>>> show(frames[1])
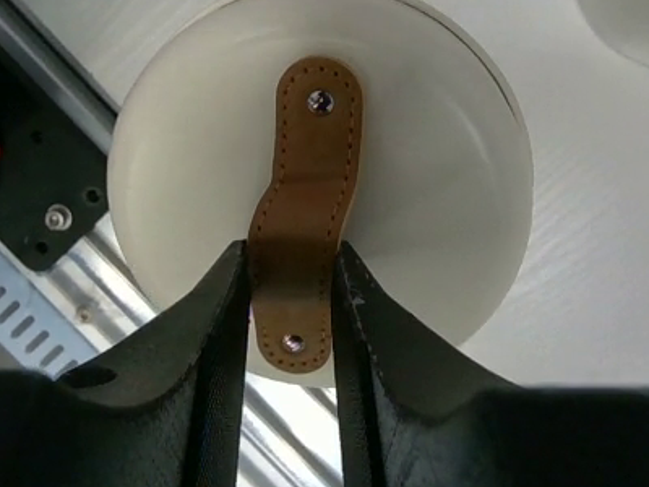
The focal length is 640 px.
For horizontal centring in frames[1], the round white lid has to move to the left.
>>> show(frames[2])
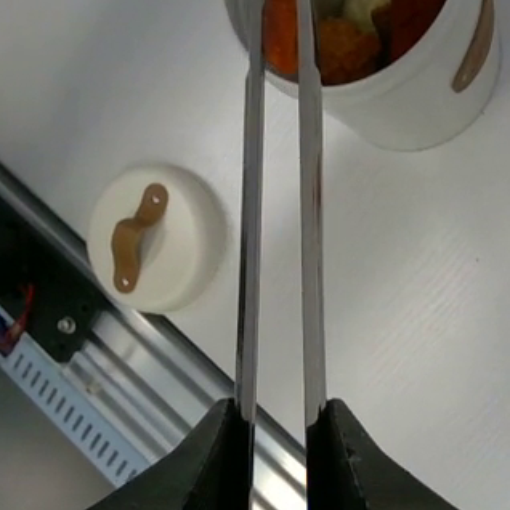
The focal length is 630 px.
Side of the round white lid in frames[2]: left.
